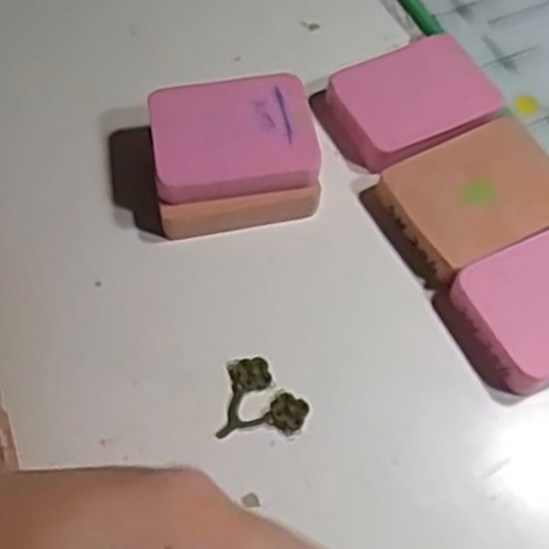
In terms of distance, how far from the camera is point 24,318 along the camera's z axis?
0.343 meters

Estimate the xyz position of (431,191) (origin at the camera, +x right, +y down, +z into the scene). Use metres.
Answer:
(0.066, -0.037, 0.362)

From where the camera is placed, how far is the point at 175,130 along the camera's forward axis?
1.151 ft

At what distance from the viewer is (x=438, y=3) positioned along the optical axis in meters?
0.422

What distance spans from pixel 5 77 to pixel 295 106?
0.154 metres

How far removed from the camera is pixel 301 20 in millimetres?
421

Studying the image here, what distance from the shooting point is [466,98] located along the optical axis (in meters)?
0.379

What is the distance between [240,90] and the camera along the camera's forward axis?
0.358 meters

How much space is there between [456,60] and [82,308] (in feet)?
0.676

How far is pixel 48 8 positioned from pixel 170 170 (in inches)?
6.04

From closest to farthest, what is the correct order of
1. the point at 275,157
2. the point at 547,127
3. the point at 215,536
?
the point at 215,536 → the point at 275,157 → the point at 547,127

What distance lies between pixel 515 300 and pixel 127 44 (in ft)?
0.740

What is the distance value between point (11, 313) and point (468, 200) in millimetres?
200

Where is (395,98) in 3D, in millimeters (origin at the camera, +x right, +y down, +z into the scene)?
(54, -81, 377)

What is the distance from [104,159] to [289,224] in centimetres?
9.3

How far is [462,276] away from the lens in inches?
13.53

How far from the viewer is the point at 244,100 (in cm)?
35.6

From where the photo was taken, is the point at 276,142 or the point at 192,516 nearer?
the point at 192,516

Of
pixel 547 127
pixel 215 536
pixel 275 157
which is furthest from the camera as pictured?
pixel 547 127

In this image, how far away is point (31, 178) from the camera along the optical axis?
0.372 m

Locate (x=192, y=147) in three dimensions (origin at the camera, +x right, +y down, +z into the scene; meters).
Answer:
(-0.035, -0.054, 0.346)

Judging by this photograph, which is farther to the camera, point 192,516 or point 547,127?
point 547,127
